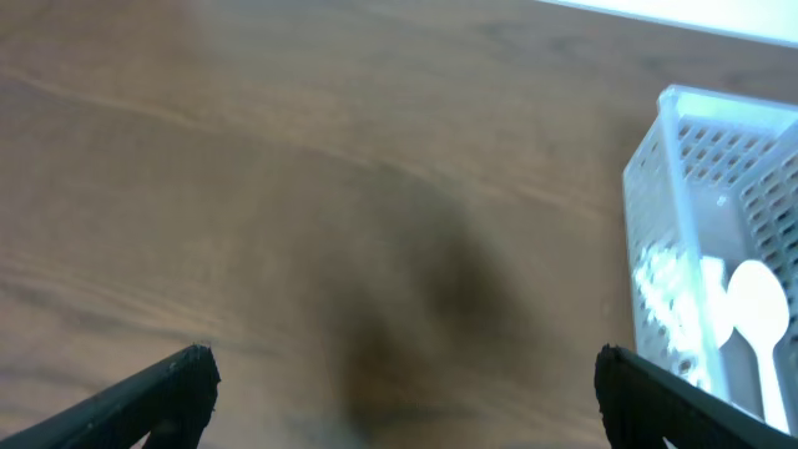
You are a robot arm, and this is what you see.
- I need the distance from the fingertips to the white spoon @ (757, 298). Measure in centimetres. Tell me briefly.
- About 33.3 cm straight-line.
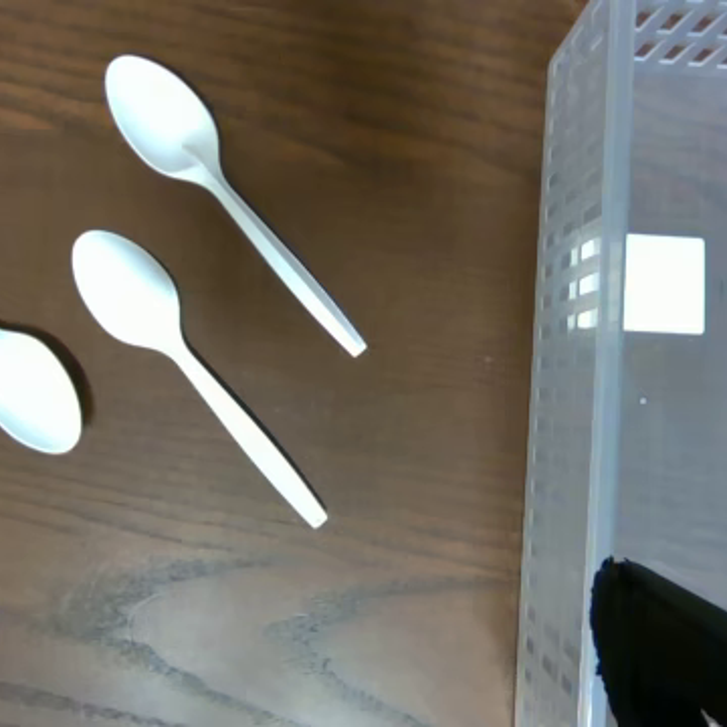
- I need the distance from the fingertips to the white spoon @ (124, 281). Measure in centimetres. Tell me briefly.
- About 22.4 cm straight-line.
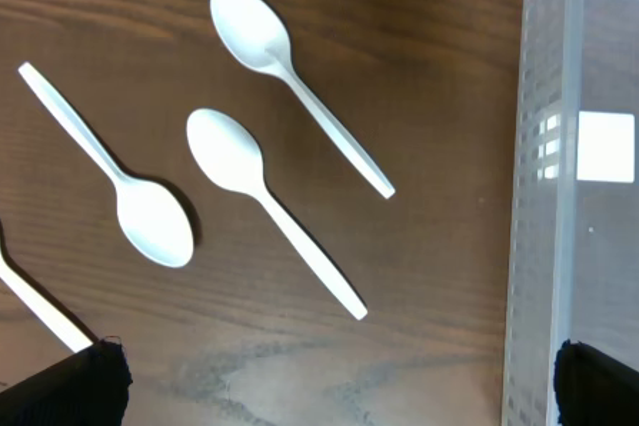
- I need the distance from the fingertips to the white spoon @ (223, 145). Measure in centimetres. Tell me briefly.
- About 22.4 cm straight-line.
